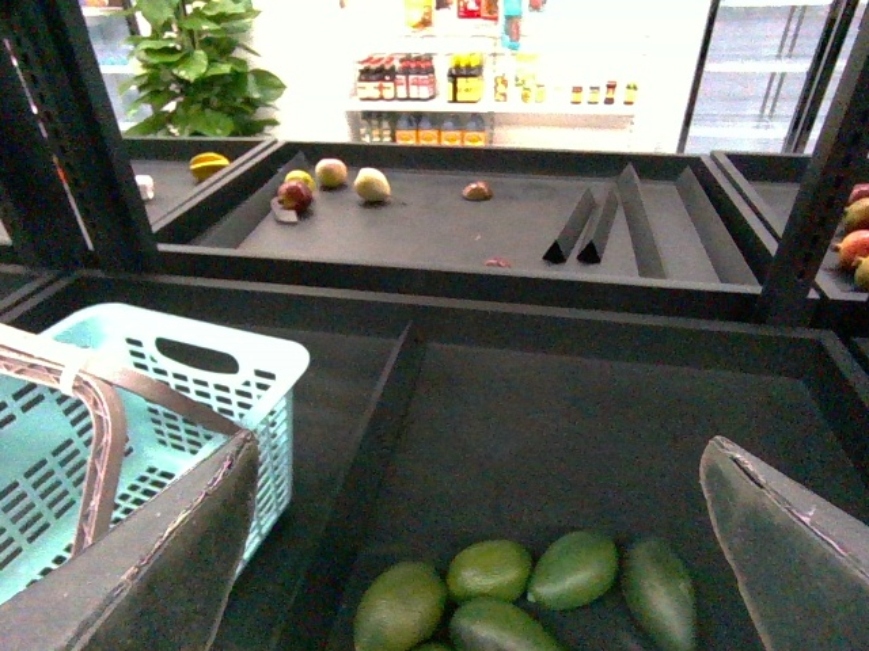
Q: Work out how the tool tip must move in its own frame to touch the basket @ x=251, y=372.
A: 177 mm left, 211 mm down and 334 mm forward
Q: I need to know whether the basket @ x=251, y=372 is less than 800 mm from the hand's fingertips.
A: yes
